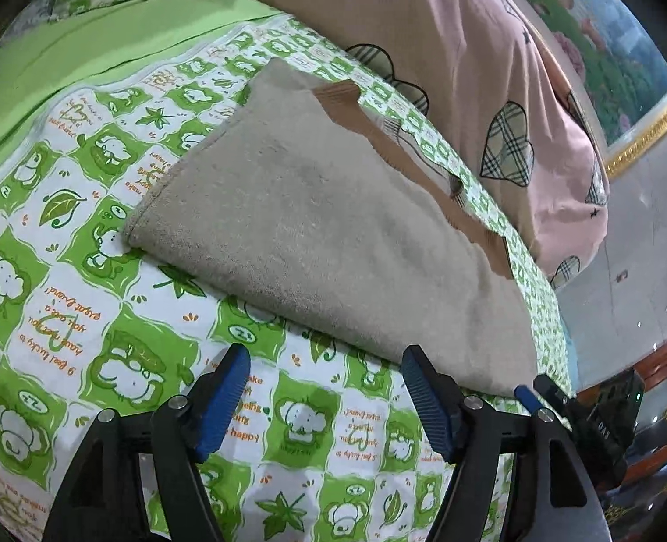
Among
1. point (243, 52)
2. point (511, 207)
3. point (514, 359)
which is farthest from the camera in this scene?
point (511, 207)

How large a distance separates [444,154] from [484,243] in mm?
198

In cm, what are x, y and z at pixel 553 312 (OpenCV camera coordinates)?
(66.9, 11.9, 61.5)

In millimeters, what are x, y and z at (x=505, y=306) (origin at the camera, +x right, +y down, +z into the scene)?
(234, 46, 311)

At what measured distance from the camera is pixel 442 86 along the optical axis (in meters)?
0.402

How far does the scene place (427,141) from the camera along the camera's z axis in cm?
42.7

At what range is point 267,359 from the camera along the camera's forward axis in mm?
122

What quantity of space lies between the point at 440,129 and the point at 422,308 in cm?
45.7

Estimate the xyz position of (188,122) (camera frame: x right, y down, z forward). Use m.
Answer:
(-0.103, -0.108, 0.153)

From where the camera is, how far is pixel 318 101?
0.228m

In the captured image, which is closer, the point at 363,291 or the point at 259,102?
the point at 363,291

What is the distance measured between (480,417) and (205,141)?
0.184 meters

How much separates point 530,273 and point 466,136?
0.393 m

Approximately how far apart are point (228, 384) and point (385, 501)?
0.419ft

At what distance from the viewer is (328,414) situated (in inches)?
5.04

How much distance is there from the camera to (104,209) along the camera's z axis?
0.096 metres

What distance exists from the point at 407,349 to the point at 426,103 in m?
0.515

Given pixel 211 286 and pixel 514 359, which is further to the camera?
pixel 514 359

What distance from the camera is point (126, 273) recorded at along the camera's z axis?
0.312 ft

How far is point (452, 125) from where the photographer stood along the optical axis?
0.463 meters

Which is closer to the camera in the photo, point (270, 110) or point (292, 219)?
point (292, 219)

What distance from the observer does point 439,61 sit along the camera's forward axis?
14.19 inches

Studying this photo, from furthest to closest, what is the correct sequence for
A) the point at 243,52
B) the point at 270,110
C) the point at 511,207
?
the point at 511,207 → the point at 243,52 → the point at 270,110
